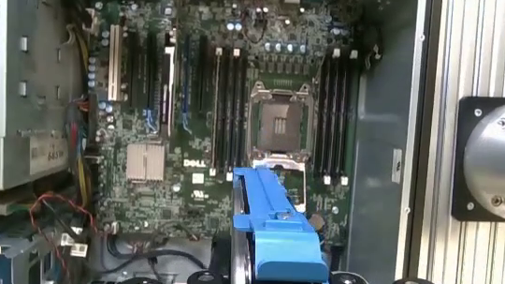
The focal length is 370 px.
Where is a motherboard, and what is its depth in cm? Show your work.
Position in the image: (210, 87)
Opposite edges: (90, 109), (353, 116)
Size in the image = √((353 − 90)² + (116 − 109)²) = 263 px
Physical size ≈ 31.3 cm
Distance from the camera = focal length × physical size ÷ size in the image = 370 × 31.3 ÷ 263 = 44.0 cm
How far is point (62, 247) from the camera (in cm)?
39.9
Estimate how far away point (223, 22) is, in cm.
43.1
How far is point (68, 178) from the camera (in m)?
0.435
